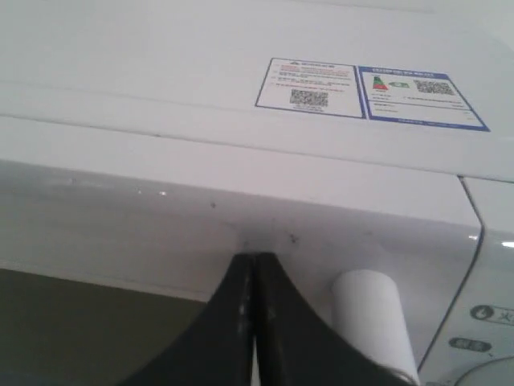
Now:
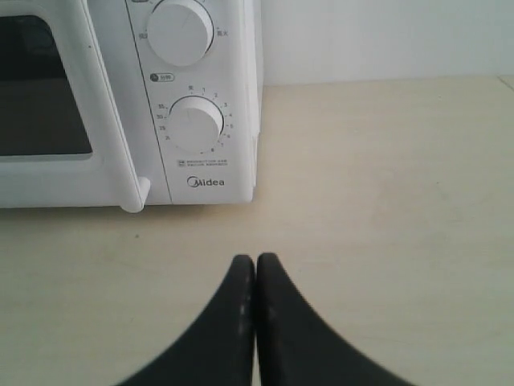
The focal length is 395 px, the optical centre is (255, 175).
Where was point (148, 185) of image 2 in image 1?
out of view
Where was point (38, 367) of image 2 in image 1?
out of view
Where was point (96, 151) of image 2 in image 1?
out of view
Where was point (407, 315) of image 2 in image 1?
out of view
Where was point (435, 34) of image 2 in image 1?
out of view
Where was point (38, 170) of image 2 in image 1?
out of view
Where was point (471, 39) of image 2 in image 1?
out of view
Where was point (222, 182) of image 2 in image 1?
out of view
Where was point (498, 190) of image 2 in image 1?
out of view
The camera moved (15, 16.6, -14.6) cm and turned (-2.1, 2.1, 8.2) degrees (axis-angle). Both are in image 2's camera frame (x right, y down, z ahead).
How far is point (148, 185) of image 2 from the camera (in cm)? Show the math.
Same point in image 1: out of view, so can't triangulate
Estimated depth ≈ 37.0 cm
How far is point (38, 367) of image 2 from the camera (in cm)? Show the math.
Same point in image 1: out of view, so can't triangulate
Estimated depth ≈ 28.1 cm
